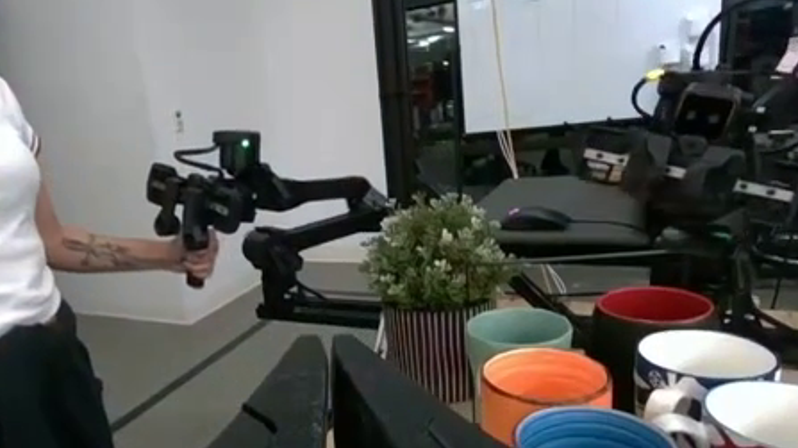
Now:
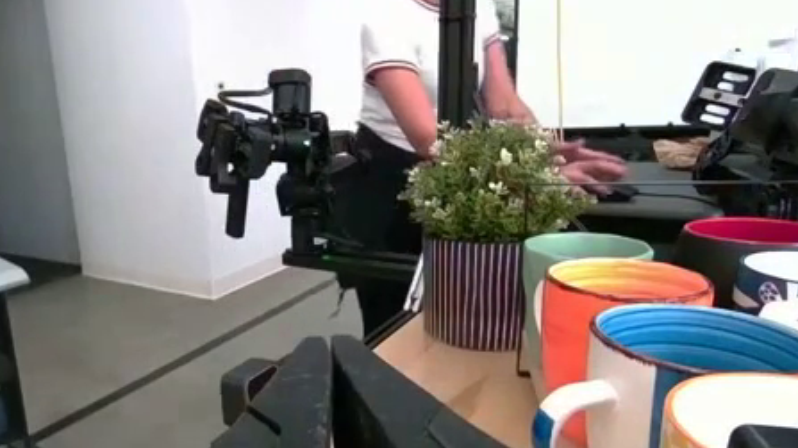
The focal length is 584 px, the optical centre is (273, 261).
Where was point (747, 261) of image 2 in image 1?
[641, 347]
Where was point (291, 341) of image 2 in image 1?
[270, 361]
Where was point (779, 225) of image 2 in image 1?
[673, 296]
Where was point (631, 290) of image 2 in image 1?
[547, 387]
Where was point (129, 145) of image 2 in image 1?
[92, 180]
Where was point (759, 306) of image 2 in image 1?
[649, 389]
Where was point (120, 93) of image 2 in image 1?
[78, 130]
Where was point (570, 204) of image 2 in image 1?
[506, 270]
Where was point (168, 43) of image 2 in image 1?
[122, 79]
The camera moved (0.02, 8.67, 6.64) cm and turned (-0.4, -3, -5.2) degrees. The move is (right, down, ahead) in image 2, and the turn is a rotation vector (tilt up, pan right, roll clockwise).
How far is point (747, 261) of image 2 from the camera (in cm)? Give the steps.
In image 1: (641, 347)
Lens distortion: small
Without the rotation = (641, 347) rotated by (0.4, 3, 5.2) degrees = (675, 381)
Shift in y = 381 - 261 = 120 px
Pixels from centre = 381 - 261 = 120 px
Depth = (focal length × move down - pixels from centre × move ahead) / shift = (584 × 8.67 - 120 × 6.64) / 120 = (5063.28 - 796.8) / 120 = 4266.48 / 120 = 35.6 cm
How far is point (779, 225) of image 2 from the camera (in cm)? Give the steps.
In image 1: (673, 296)
Lens distortion: small
Without the rotation = (673, 296) rotated by (0.4, 3, 5.2) degrees = (714, 332)
Shift in y = 332 - 225 = 107 px
Pixels from centre = 332 - 261 = 71 px
Depth = (focal length × move down - pixels from centre × move ahead) / shift = (584 × 8.67 - 71 × 6.64) / 107 = (5063.28 - 471.44) / 107 = 4591.84 / 107 = 42.9 cm
